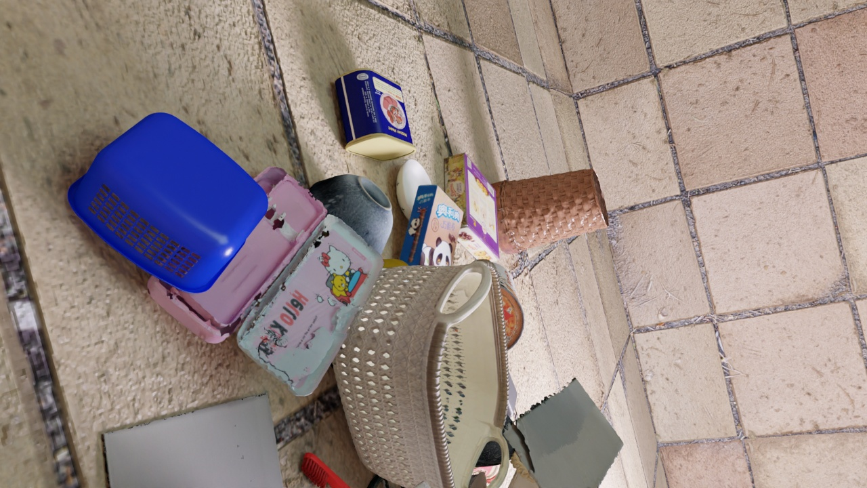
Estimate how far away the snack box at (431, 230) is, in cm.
84.8
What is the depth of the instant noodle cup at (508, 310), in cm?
94.6
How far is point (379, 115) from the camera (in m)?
0.773
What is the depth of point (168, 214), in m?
0.412
